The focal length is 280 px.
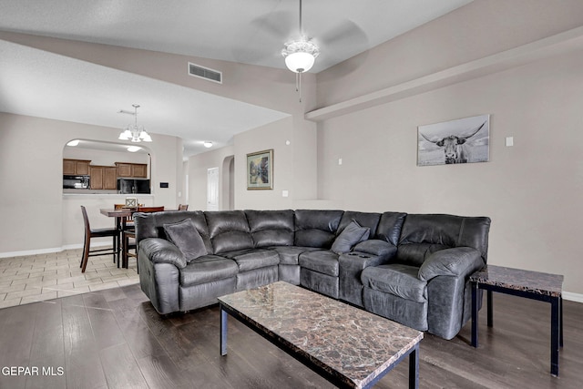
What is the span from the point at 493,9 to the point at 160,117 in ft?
18.2

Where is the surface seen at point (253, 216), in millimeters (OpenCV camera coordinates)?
(-540, 313, 3938)

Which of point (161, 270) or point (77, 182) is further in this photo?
point (77, 182)

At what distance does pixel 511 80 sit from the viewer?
3.38 metres

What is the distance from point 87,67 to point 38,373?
3290mm

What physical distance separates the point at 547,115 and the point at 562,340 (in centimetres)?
242

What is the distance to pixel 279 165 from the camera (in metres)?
5.78

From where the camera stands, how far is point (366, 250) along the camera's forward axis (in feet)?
9.67

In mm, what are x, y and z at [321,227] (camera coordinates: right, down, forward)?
(418, 463, 3885)

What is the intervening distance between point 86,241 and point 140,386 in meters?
3.35

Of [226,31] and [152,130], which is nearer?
[226,31]

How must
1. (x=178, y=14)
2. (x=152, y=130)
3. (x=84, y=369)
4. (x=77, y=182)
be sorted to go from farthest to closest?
(x=77, y=182), (x=152, y=130), (x=178, y=14), (x=84, y=369)

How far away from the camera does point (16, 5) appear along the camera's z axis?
102 inches

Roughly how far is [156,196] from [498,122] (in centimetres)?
704

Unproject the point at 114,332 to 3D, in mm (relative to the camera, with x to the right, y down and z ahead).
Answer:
(-1481, 1158, 2303)

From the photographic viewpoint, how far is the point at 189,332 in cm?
233

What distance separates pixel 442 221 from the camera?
9.29 ft

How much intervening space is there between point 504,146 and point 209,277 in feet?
12.5

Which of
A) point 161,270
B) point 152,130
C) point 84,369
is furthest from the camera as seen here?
point 152,130

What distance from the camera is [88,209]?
20.5 ft

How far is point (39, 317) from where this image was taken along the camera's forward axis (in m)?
2.57

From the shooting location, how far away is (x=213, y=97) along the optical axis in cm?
449

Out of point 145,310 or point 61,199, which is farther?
point 61,199
